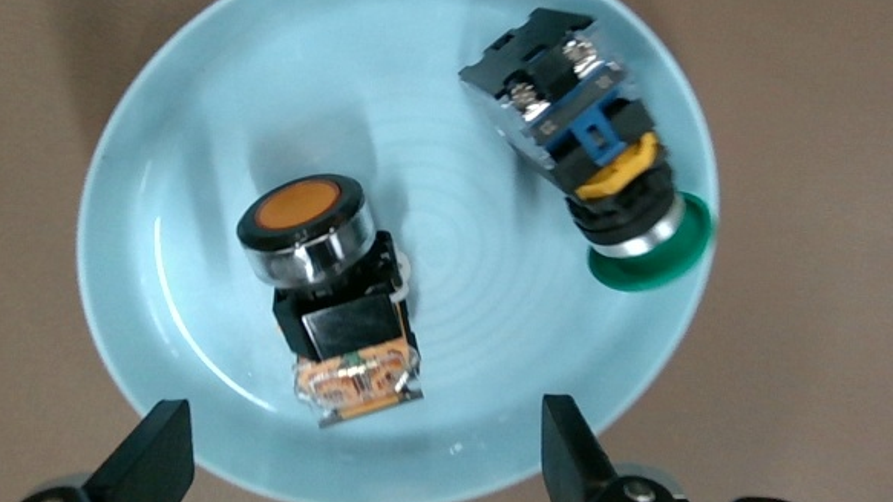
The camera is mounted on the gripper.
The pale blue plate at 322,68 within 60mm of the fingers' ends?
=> nope
